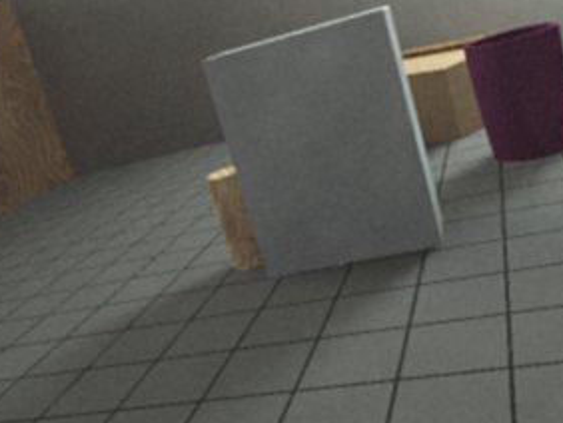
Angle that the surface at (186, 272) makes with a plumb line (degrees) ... 90
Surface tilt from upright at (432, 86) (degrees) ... 0
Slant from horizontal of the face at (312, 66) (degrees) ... 90
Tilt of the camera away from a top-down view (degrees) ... 75
